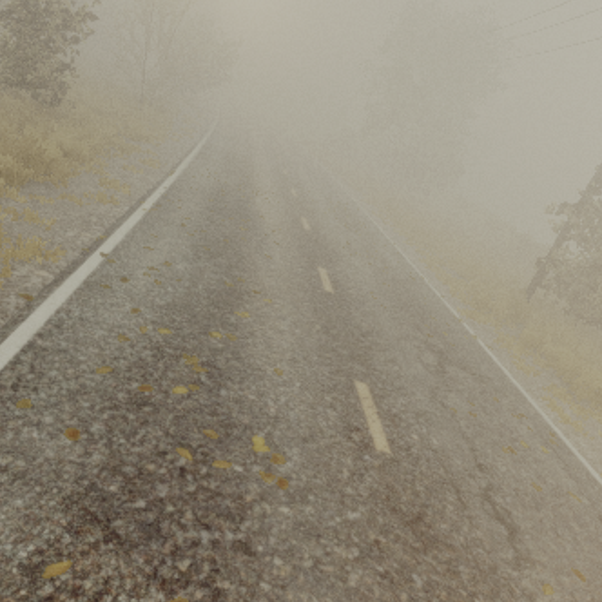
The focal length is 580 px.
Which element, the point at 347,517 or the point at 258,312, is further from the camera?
the point at 258,312

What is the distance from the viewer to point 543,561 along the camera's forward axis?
518cm

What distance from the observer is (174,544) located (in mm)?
3919

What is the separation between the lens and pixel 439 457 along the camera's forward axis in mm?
6271

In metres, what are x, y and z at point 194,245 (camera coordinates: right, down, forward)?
(-1.78, -0.97, 10.29)

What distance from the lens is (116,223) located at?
10.2m

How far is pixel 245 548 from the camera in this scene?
407 cm

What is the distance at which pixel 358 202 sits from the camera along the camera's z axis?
28.1 metres

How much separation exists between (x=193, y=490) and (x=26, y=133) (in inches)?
421

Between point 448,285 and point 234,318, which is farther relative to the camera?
point 448,285

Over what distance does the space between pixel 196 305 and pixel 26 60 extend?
11.0 metres

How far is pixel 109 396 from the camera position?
207 inches

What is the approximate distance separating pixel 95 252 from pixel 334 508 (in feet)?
17.5

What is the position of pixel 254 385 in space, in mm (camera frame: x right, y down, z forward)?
(-459, 887, 6276)

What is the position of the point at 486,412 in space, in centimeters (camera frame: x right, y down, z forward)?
(270, 160, 815)

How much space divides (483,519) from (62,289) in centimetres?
520

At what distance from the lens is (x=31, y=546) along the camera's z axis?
359 cm

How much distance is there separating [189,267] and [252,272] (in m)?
1.23

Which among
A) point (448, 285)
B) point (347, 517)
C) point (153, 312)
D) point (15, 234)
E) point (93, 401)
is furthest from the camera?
point (448, 285)

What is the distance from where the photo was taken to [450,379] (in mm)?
8801

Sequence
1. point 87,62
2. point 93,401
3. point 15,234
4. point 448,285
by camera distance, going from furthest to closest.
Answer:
1. point 87,62
2. point 448,285
3. point 15,234
4. point 93,401
